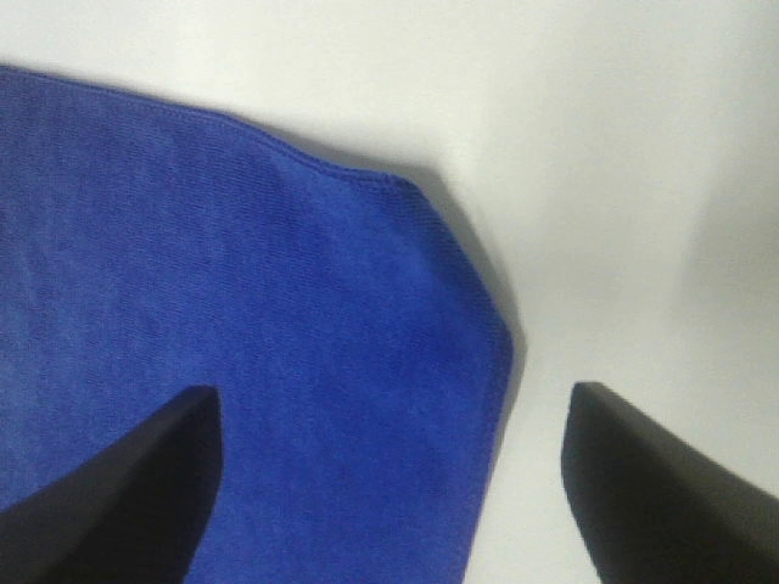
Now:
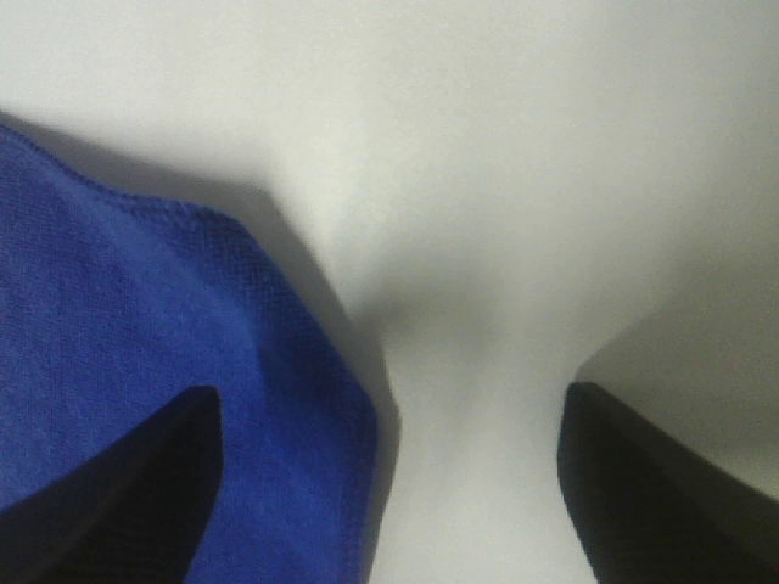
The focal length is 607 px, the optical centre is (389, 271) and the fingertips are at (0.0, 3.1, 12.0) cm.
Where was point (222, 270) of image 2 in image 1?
[408, 223]
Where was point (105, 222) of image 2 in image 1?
[313, 192]
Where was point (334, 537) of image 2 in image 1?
[471, 431]
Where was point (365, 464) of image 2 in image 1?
[503, 371]
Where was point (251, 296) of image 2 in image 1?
[427, 243]
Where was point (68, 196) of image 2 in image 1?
[285, 174]
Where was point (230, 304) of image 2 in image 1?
[409, 250]
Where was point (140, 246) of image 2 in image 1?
[341, 208]
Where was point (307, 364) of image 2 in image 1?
[465, 294]
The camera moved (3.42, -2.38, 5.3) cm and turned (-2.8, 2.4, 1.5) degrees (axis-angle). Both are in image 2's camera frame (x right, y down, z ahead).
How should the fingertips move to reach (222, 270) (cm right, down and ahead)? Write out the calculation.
In image 1: (408, 223)
Lens distortion: small
Without the rotation = (408, 223) rotated by (2.8, -2.4, -1.5) degrees = (381, 193)
Parallax in x = 381 − 222 = 159 px
Pixels from centre = 381 − 389 = -8 px
Depth = (focal length × move right − pixels from centre × move ahead) ÷ parallax = (607 × 3.42 − (-8) × 5.3) ÷ 159 = (2075.94 − (-42.4)) ÷ 159 = 2118.34 ÷ 159 = 13.3 cm
Right of the camera = (x − centre x) × depth ÷ focal length = (222 − 389) × 13.3 ÷ 607 = -3.7 cm
Down from the camera = (y − centre y) × depth ÷ focal length = (270 − 271) × 13.3 ÷ 607 = 0.0 cm
Offset = (right, down, depth) − fingertips = (-3.7, 0.0, 13.3) − (0.0, 3.1, 12.0) = (-3.7, -3.1, 1.3) cm
Is that point where the fingertips would close? no
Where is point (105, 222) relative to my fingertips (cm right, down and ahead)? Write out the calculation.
In image 1: (313, 192)
Lens distortion: small
Without the rotation = (313, 192) rotated by (2.8, -2.4, -1.5) degrees = (284, 163)
Parallax in x = 284 − 105 = 179 px
Pixels from centre = 284 − 389 = -105 px
Depth = (focal length × move right − pixels from centre × move ahead) ÷ parallax = (607 × 3.42 − (-105) × 5.3) ÷ 179 = (2075.94 − (-556.5)) ÷ 179 = 2632.44 ÷ 179 = 14.7 cm
Right of the camera = (x − centre x) × depth ÷ focal length = (105 − 389) × 14.7 ÷ 607 = -6.9 cm
Down from the camera = (y − centre y) × depth ÷ focal length = (222 − 271) × 14.7 ÷ 607 = -1.2 cm
Offset = (right, down, depth) − fingertips = (-6.9, -1.2, 14.7) − (0.0, 3.1, 12.0) = (-6.9, -4.3, 2.7) cm
Is that point where the fingertips would close? no
